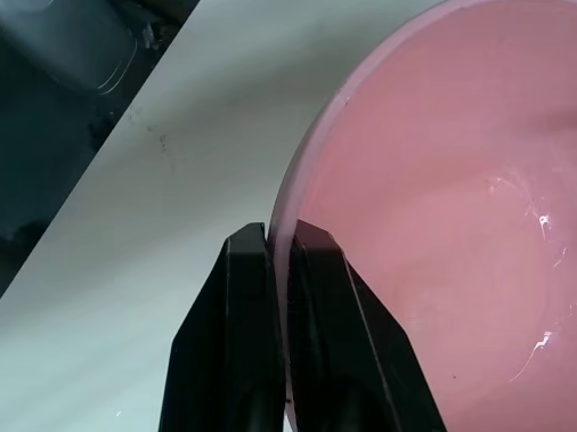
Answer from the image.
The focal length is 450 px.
Q: Could you tell me how far apart the surface at (545, 26) and the surface at (466, 231) really are? Round it.
A: 7cm.
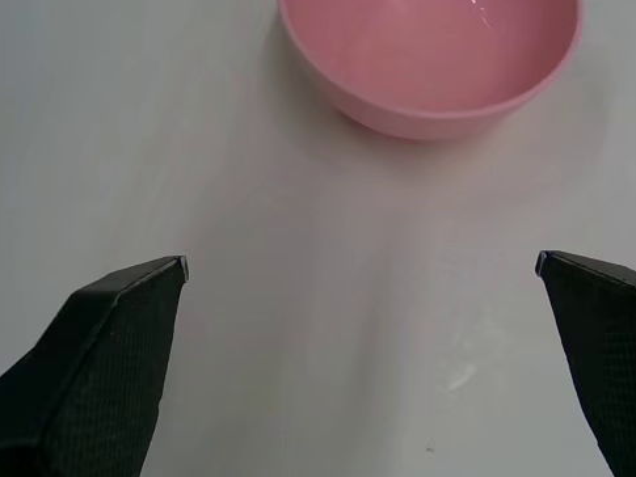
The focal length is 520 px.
Q: Could you tell me how far apart the surface at (119, 176) and the surface at (147, 74) really are? Round it.
A: 6cm.
